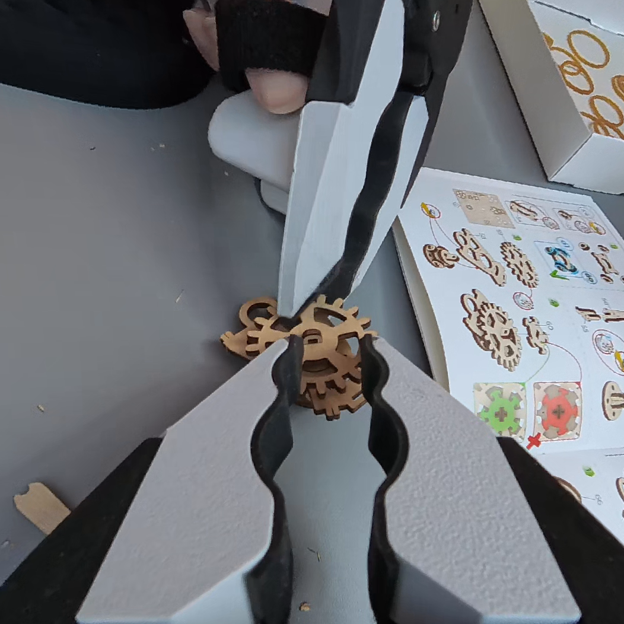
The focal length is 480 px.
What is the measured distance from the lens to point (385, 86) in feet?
0.542

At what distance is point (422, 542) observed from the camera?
0.068 meters

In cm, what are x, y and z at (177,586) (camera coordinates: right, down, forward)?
(-1.9, 4.0, 6.3)

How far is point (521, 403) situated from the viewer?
0.184 meters

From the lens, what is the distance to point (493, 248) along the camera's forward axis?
230mm

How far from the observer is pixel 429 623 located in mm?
61

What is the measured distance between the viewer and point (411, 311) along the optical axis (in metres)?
0.208

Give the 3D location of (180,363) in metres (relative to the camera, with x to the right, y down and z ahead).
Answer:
(-0.045, 0.020, 0.168)

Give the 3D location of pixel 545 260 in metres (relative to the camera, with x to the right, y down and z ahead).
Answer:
(0.115, -0.022, 0.234)

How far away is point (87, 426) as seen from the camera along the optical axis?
0.487 ft

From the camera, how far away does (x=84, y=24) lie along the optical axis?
0.698 ft

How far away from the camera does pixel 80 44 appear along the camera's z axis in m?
0.208
